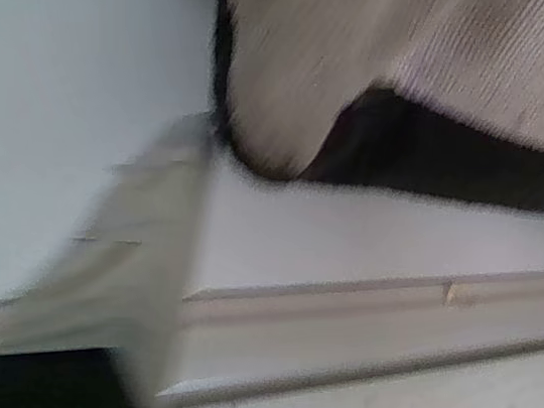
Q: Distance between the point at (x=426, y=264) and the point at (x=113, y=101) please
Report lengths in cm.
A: Roughly 14.7 centimeters
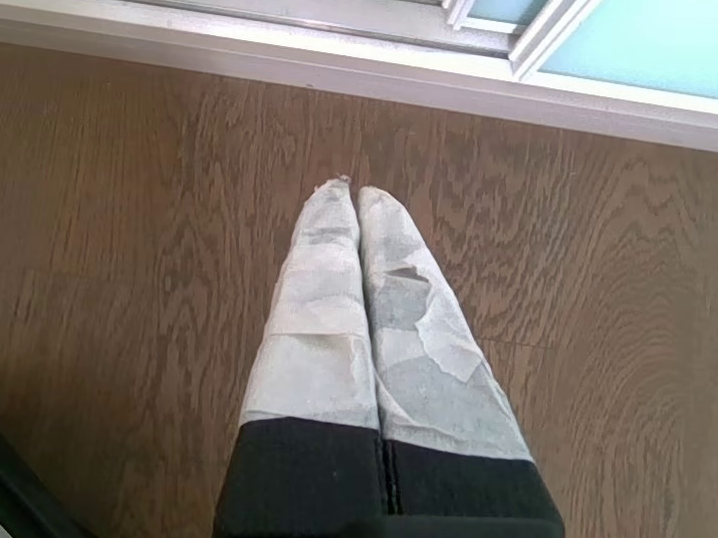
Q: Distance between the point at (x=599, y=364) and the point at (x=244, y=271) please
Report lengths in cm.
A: Roughly 34.9 centimeters
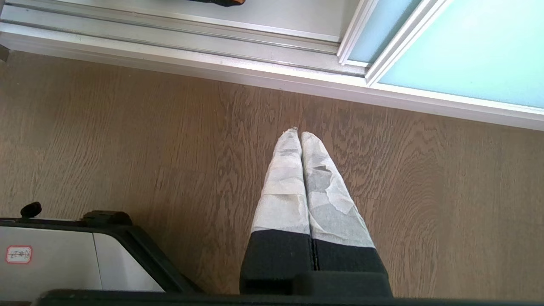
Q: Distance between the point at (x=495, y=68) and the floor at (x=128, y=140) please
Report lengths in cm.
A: Roughly 72.7 centimeters
